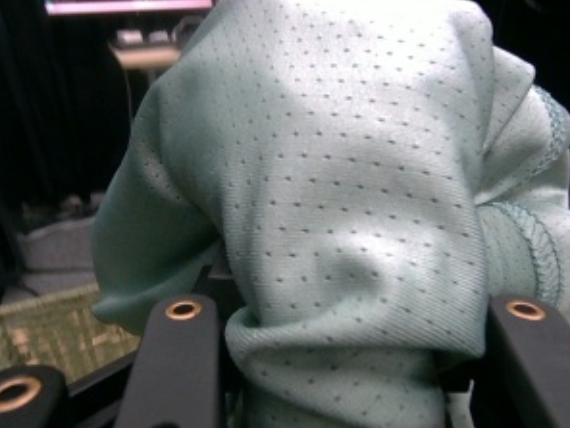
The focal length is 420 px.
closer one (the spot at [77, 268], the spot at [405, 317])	the spot at [405, 317]
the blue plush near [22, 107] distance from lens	not in this picture
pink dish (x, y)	not found
